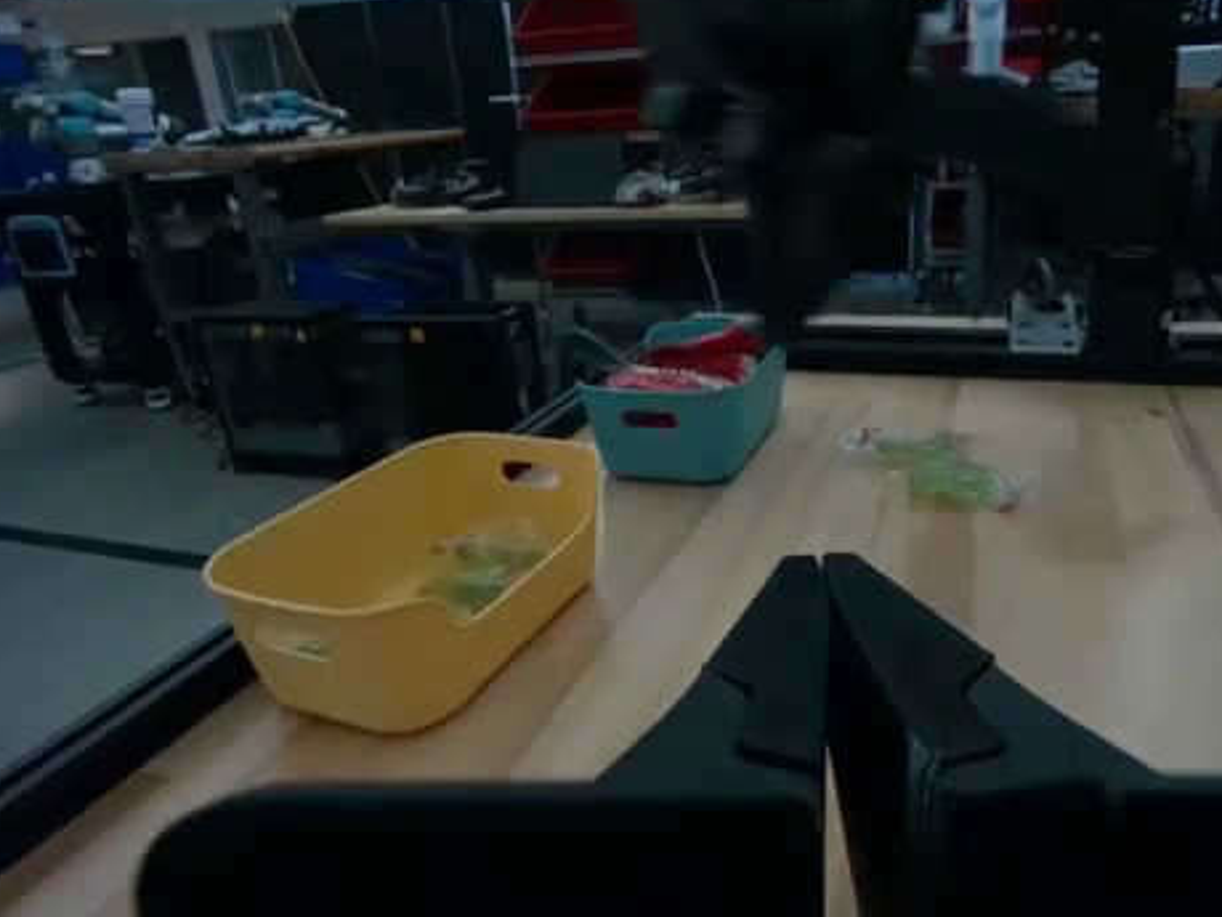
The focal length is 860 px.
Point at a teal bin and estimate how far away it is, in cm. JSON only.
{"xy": [678, 437], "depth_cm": 48.3}
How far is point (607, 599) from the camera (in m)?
0.389
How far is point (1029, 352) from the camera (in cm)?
63.5
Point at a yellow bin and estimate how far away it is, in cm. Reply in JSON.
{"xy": [365, 660], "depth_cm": 29.0}
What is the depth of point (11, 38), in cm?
418.3
